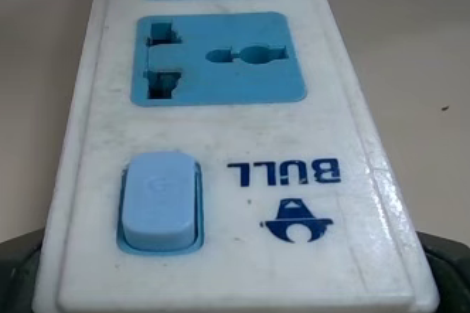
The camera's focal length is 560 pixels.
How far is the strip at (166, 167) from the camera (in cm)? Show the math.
True size ≈ 5.9 cm
Edges: (52, 204), (366, 104)
Size in pixels = sqrt((366 - 52)^2 + (204 - 104)^2) = 330 px
Depth = focal length * true size / size in pixels = 560 * 5.9 / 330 = 10.0 cm
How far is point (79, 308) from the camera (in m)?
0.08
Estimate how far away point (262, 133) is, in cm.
9.7
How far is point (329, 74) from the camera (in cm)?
10.8
